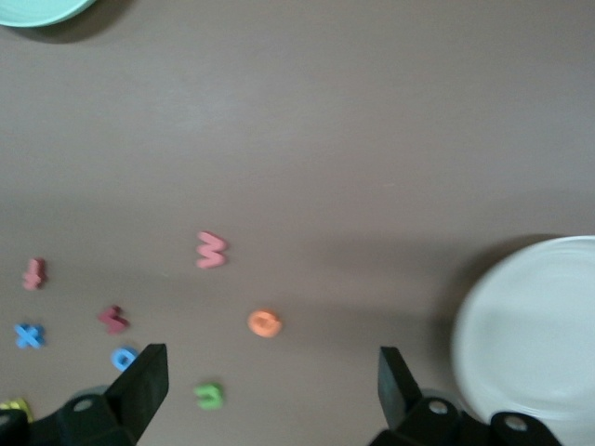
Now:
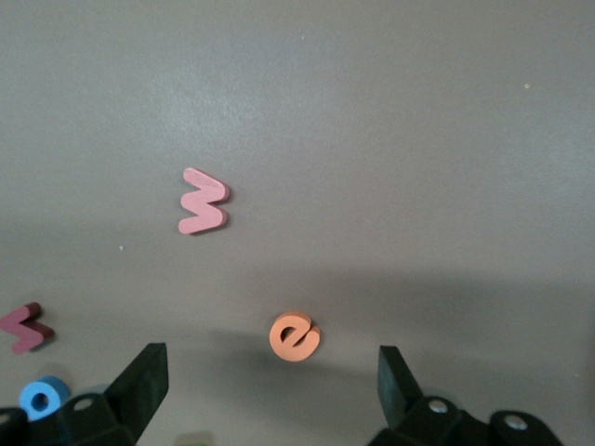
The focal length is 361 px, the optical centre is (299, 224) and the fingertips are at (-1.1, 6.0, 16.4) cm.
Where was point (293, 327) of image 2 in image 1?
[266, 319]
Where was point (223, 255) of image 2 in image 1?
[224, 279]
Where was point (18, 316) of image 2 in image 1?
[107, 312]
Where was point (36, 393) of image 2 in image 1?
[121, 356]
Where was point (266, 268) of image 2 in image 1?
[249, 286]
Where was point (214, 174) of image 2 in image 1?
[216, 234]
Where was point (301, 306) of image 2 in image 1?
[270, 306]
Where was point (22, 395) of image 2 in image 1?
[114, 357]
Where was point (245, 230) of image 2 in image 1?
[236, 265]
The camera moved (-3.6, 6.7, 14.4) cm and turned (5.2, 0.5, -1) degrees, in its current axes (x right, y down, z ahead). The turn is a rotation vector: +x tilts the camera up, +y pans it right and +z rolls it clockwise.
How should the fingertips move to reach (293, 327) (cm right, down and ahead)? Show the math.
Same point in image 1: (266, 319)
Lens distortion: small, but there's too little parallax to triangulate reliably
Depth by eye ~ 19.7 cm
Right of the camera = (x - centre x) * depth / focal length = (293 - 299) * 19.7 / 361 = -0.3 cm
Down from the camera = (y - centre y) * depth / focal length = (327 - 224) * 19.7 / 361 = 5.6 cm
From the fingertips = (right, down, depth) - fingertips = (-0.3, 5.6, 19.7) - (-1.1, 6.0, 16.4) = (0.8, -0.4, 3.3) cm
Would closing now pinch that exact spot? no
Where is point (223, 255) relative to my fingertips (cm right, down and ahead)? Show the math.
Same point in image 1: (224, 279)
Lens distortion: small
Without the rotation = (224, 279) rotated by (-5.2, -0.5, 1) degrees = (218, 312)
Shift in y = 312 - 255 = 57 px
Pixels from centre = 312 - 224 = 88 px
Depth = (focal length * move down - pixels from centre * move ahead) / shift = (361 * 6.7 - 88 * 14.4) / 57 = (2418.7 - 1267.2) / 57 = 1151.5 / 57 = 20.2 cm
Right of the camera = (x - centre x) * depth / focal length = (223 - 299) * 20.2 / 361 = -4.3 cm
Down from the camera = (y - centre y) * depth / focal length = (255 - 224) * 20.2 / 361 = 1.7 cm
From the fingertips = (right, down, depth) - fingertips = (-4.3, 1.7, 20.2) - (-1.1, 6.0, 16.4) = (-3.2, -4.3, 3.8) cm
Would closing now pinch that exact spot? no
